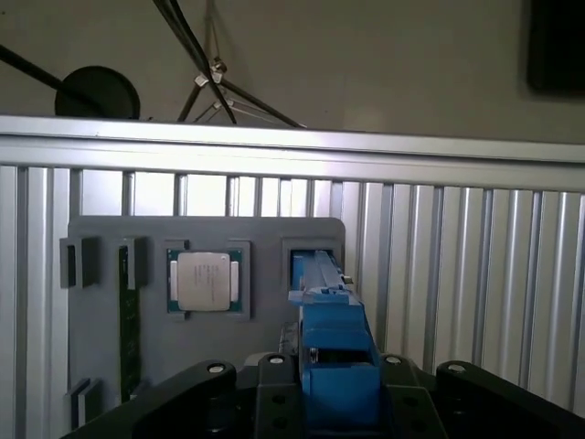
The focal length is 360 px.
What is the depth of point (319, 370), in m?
0.102
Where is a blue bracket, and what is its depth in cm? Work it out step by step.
Position in the image: (340, 357)
Opposite edges: (300, 344), (370, 334)
Apparent size = √((370 − 300)² + (344 − 334)²) = 71 px
Real size ≈ 2.3 cm
Depth = focal length × real size / apparent size = 360 × 2.3 / 71 = 11.7 cm
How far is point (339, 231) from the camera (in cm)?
27.5
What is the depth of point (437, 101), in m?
1.111
